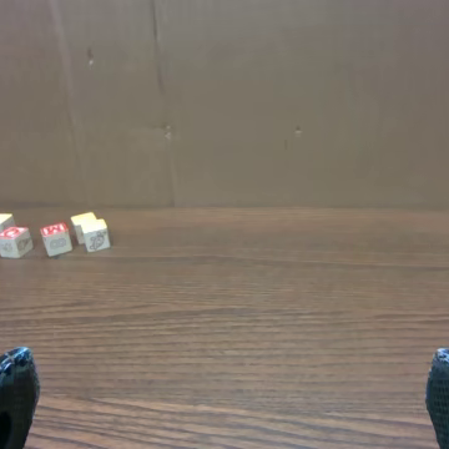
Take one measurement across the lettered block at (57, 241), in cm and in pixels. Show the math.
Real size: about 3.9 cm
Edge pixels: (52, 224), (61, 253)
Size in pixels = sqrt((61 - 52)^2 + (253 - 224)^2) = 30 px
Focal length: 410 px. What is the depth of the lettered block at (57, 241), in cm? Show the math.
Distance from the camera = focal length * real size / size in pixels = 410 * 3.9 / 30 = 53.3 cm
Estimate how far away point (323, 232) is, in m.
0.547
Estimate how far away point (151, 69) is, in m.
0.566
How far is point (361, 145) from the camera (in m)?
0.576
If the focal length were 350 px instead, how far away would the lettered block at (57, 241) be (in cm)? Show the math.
Distance from the camera = focal length * real size / size in pixels = 350 * 3.9 / 30 = 45.5 cm
